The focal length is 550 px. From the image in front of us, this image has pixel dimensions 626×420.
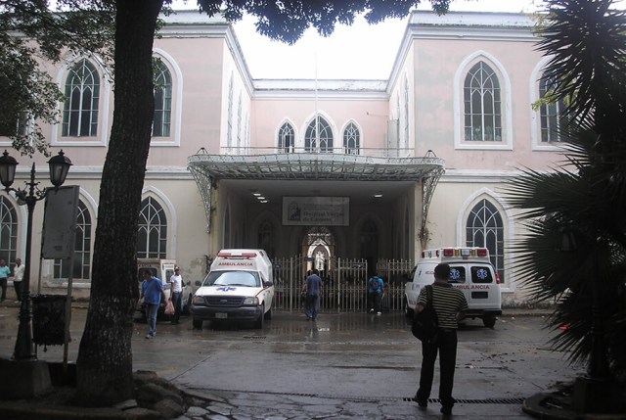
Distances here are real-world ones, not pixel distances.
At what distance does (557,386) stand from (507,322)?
1051 cm

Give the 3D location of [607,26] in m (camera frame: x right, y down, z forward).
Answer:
(3.54, -2.20, 6.57)

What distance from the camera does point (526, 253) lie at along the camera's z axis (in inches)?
297

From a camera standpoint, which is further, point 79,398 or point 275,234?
point 275,234

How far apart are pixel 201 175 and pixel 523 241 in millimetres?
14427

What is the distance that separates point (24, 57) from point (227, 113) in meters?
11.0

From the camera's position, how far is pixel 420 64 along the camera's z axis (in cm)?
2166

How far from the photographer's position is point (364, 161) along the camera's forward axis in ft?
62.1

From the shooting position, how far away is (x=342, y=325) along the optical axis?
1694cm

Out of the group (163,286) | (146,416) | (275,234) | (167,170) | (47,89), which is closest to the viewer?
(146,416)

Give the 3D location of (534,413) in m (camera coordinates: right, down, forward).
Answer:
(2.62, 2.41, 6.48)

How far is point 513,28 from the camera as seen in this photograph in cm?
2177

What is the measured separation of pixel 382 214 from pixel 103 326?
24.2m

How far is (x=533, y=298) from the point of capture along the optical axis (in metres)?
7.23

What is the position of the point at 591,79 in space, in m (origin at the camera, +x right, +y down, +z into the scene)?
(3.40, -1.59, 6.68)

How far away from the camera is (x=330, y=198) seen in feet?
77.2

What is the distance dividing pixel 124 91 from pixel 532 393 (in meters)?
6.85

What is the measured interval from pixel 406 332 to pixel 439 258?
2469 millimetres

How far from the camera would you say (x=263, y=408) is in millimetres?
6668

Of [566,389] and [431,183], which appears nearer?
[566,389]

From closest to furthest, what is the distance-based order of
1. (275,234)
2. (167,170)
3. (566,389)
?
(566,389) → (167,170) → (275,234)

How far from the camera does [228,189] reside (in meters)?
23.2
